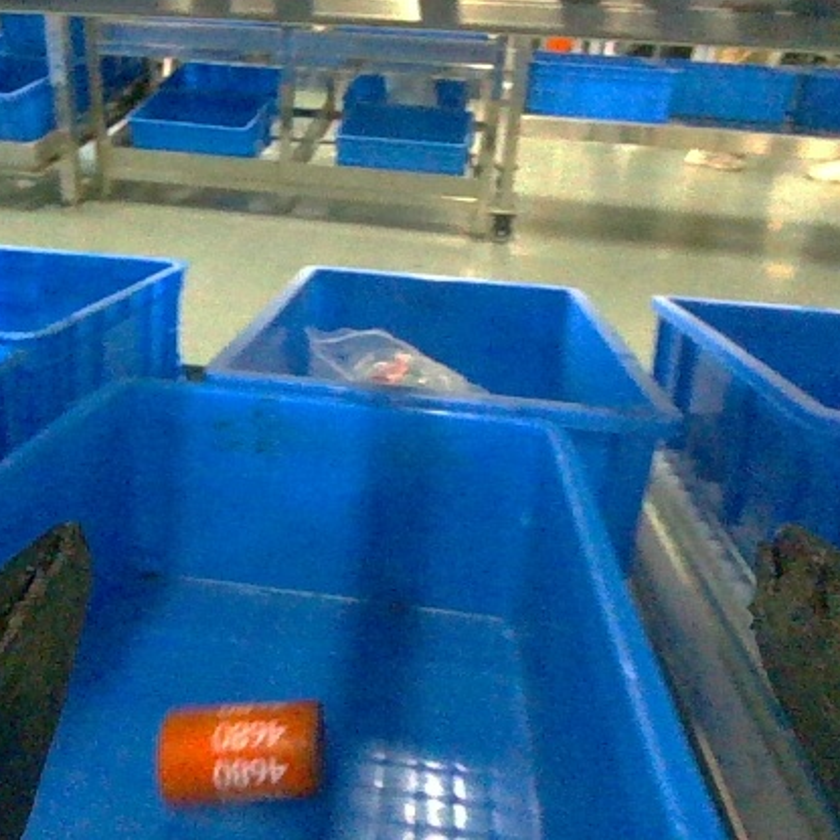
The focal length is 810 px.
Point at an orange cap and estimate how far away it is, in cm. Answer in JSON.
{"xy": [258, 749], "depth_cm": 41.9}
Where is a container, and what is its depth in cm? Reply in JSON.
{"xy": [96, 318], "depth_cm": 78.7}
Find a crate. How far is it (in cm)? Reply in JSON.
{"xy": [567, 373], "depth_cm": 93.6}
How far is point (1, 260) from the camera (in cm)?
108.2
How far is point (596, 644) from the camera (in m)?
0.353
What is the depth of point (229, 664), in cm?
53.5
